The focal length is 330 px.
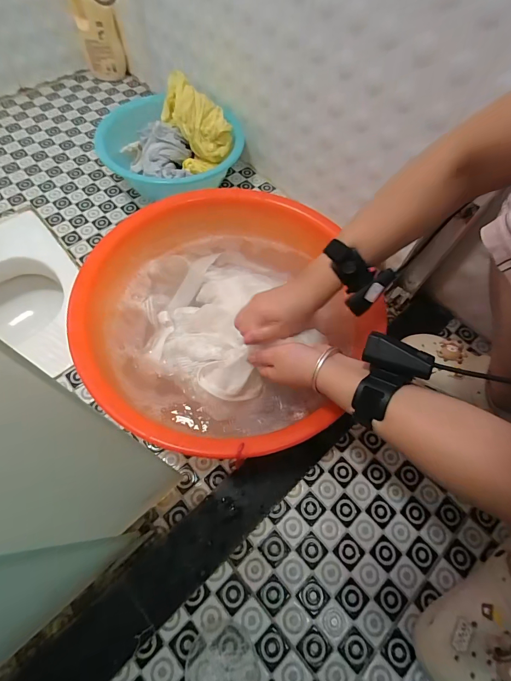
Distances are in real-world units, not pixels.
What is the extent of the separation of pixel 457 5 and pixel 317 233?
32.7 centimetres

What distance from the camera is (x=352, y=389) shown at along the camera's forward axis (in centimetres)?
37.2

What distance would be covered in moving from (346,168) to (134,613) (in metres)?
0.79

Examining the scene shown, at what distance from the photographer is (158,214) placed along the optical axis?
0.61 meters

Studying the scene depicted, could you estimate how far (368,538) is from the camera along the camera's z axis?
19.08 inches

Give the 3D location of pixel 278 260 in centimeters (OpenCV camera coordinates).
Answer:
(4.5, -15.7, 65.8)

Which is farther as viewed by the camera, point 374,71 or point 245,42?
point 245,42

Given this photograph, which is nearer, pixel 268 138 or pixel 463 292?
pixel 463 292

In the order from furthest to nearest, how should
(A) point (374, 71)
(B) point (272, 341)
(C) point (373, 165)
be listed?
(C) point (373, 165) > (A) point (374, 71) > (B) point (272, 341)

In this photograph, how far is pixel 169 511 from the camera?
50.0cm

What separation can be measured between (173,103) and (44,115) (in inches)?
16.02

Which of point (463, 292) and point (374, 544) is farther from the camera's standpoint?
point (463, 292)

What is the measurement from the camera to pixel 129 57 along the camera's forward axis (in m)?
0.92

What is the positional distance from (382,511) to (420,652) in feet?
0.53

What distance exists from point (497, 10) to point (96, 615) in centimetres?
86.9

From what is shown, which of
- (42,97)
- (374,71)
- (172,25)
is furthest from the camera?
(42,97)

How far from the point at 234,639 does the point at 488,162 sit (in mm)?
611

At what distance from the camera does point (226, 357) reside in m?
0.51

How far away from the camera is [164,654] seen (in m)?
0.41

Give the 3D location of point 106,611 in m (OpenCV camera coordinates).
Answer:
(-0.192, 0.349, 0.431)

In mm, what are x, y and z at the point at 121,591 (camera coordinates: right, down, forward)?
(-176, 329, 438)

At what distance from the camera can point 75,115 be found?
2.954ft

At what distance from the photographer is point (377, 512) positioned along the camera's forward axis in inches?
19.84
